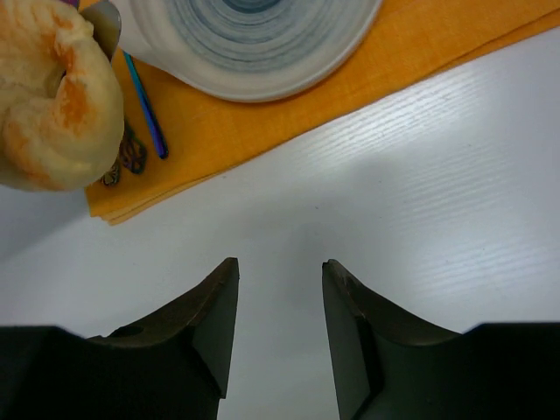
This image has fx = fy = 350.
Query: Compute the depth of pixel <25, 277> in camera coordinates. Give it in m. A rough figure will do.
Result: Approx. 0.34 m
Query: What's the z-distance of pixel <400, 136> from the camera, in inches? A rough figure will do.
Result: Approx. 10 in
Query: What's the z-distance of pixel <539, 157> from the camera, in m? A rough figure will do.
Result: Approx. 0.23 m
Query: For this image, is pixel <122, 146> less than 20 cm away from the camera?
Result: No
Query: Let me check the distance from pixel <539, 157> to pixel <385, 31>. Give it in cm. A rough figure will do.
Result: Approx. 13 cm
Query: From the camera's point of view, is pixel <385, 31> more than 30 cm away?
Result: No
